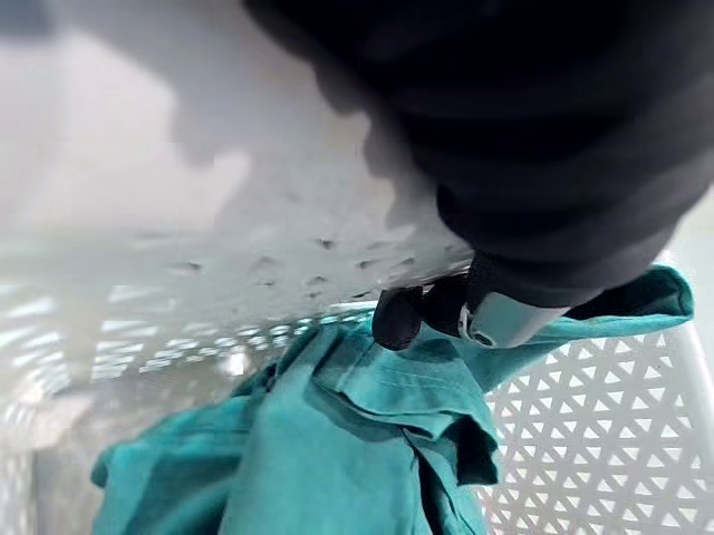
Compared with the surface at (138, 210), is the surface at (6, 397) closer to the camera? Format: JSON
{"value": false}
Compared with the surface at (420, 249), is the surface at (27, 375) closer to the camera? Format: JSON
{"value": false}
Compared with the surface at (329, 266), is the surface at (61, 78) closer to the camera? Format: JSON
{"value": true}
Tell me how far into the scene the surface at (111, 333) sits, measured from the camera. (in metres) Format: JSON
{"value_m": 0.141}
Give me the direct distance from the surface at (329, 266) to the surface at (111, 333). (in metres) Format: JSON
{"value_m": 0.099}
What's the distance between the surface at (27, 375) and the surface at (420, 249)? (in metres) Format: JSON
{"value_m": 0.193}
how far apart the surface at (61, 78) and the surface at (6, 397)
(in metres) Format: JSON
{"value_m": 0.201}
